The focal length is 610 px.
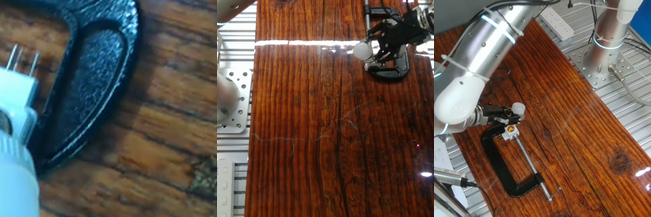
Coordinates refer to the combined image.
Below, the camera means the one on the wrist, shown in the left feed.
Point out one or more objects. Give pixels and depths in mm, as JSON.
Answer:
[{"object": "small white socket block", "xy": [10, 98], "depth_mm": 359}]

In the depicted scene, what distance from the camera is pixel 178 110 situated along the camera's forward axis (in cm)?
37.6

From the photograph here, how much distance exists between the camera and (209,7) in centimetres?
38.1

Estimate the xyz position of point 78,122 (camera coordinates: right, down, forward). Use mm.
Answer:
(-17, 8, 359)

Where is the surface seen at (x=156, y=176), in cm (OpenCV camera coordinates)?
(2.7, 4.0, 37.2)

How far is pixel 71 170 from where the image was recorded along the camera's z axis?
1.224 ft

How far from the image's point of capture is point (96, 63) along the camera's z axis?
364 mm

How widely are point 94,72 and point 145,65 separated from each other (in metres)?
0.034

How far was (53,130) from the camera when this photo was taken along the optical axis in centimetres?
35.8

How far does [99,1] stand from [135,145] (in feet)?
0.288

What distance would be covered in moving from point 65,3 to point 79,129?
0.076 metres

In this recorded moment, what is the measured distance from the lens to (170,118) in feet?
1.231

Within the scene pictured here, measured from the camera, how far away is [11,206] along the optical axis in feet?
0.884

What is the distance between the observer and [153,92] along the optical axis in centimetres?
37.7

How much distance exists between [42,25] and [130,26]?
5.6 cm
